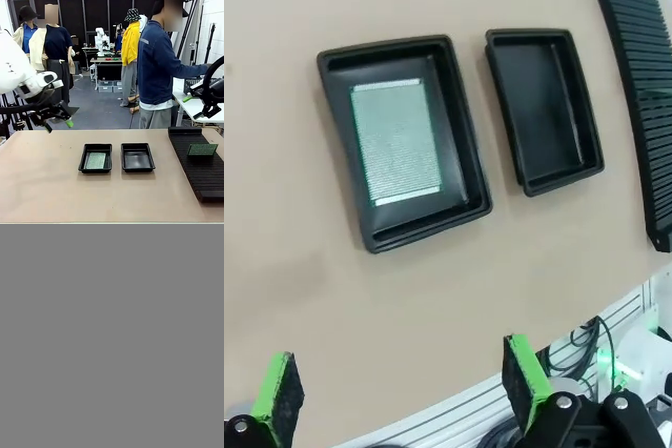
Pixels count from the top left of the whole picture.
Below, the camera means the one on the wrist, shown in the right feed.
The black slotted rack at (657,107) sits 54.3 cm from the camera.
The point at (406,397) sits 39.0 cm from the camera.
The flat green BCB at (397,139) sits 36.8 cm from the camera.
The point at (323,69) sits 29.8 cm from the camera.
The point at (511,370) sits 12.6 cm from the camera.
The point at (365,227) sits 33.0 cm from the camera.
